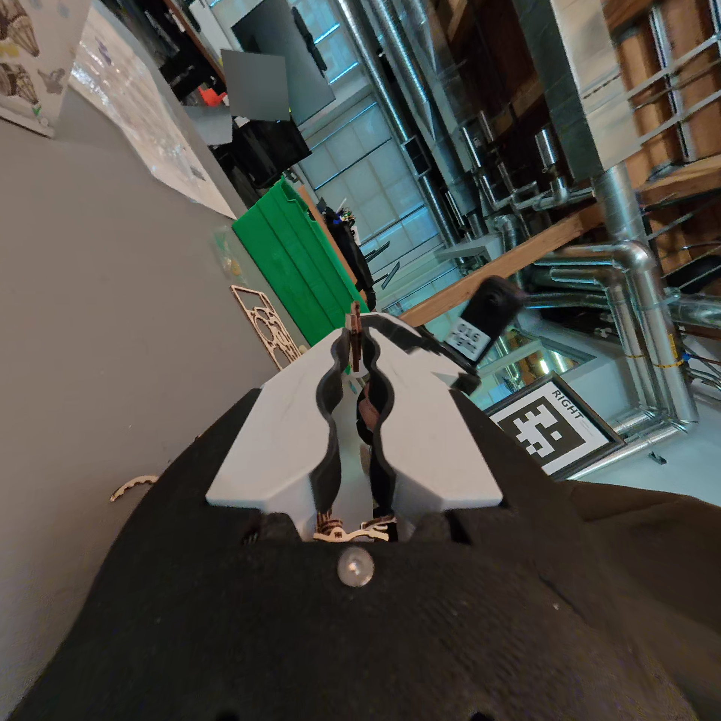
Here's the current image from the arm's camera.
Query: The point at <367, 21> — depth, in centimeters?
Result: It's about 488.0 centimeters away.
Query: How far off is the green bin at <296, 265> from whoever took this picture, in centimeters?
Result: 45.1 centimeters from the camera.
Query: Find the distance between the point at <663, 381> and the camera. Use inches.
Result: Somewhere near 93.9 inches.
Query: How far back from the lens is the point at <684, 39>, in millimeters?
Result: I'd estimate 2029 millimeters.
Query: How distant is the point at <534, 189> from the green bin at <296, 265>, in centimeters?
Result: The distance is about 419.1 centimeters.
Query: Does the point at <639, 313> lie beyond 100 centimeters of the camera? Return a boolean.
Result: true
